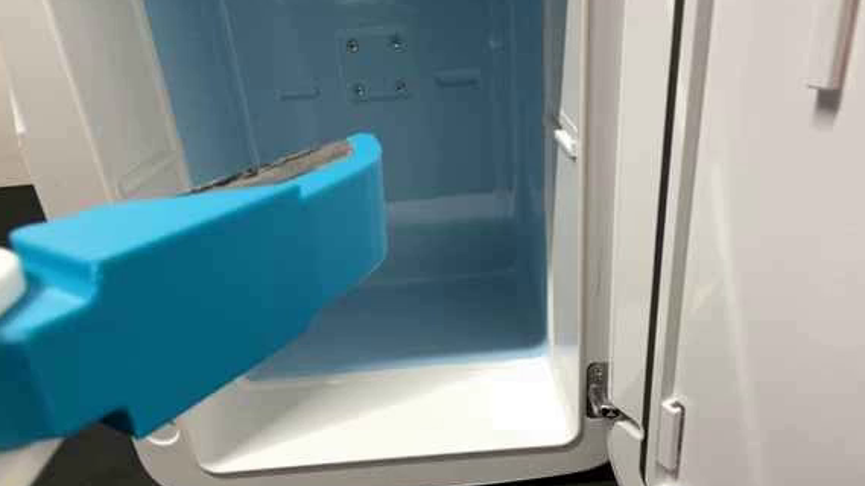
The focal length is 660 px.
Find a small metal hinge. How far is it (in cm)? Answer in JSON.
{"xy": [598, 374], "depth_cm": 34.6}
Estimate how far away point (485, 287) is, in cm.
52.3
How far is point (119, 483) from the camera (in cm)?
41.9
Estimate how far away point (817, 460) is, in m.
0.237
